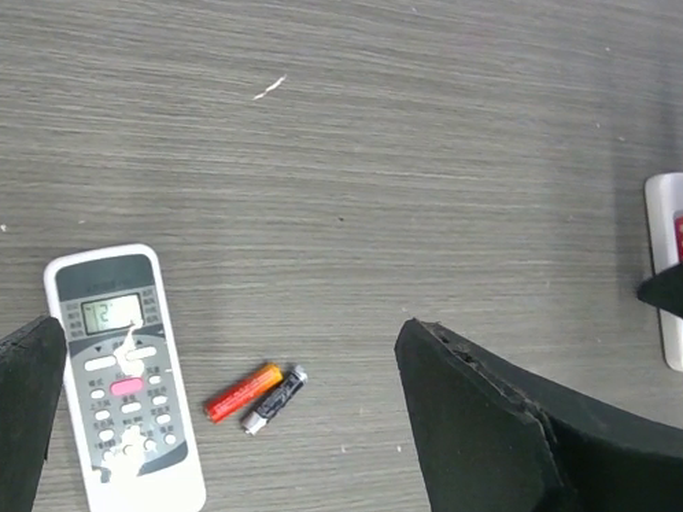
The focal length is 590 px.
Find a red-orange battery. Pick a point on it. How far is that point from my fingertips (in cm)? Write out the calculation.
Where the fingertips would meet: pixel (241, 332), depth ≈ 14.9 cm
Red-orange battery: pixel (264, 380), depth ≈ 30.4 cm
Ahead = object depth − fingertip depth = 30.4 − 14.9 = 15.5 cm
Right of the fingertips ≈ 0.8 cm
Down from the fingertips ≈ 4.4 cm
Distance = √(ahead² + right² + down²) = √(15.5² + 0.8² + 4.4²) = 16.1 cm
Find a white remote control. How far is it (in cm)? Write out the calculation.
Position in the image: (102, 284)
Edge pixels: (68, 402), (181, 379)
Span in pixels = √((181 − 68)² + (402 − 379)²) = 115 px
Actual span ≈ 5.2 cm
Distance from the camera = focal length × actual span / span in pixels = 590 × 5.2 / 115 = 26.7 cm
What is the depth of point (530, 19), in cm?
39.3
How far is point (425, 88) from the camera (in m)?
0.363
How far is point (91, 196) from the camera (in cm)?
29.7
